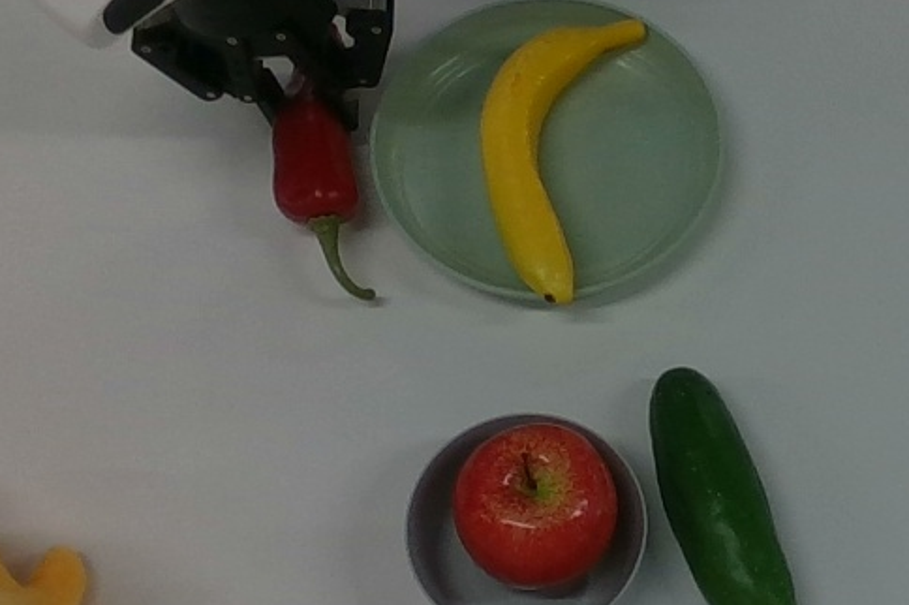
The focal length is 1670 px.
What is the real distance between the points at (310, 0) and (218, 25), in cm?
5.1
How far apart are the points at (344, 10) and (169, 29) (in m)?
0.093
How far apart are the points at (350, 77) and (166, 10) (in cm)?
10.1
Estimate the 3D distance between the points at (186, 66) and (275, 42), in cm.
6.3
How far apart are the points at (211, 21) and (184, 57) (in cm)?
8.1
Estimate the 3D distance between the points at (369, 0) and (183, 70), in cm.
11.2
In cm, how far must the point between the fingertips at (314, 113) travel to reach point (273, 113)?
2.7
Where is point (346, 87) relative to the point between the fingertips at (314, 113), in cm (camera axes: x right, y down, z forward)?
2.5, -0.9, -3.6
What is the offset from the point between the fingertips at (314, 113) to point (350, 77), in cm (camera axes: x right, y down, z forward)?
2.9, -1.3, -4.4
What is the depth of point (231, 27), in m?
0.805
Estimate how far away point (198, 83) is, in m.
0.894
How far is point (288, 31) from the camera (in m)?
0.844
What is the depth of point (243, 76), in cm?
87.9
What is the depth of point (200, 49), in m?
0.899
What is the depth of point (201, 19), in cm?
80.1
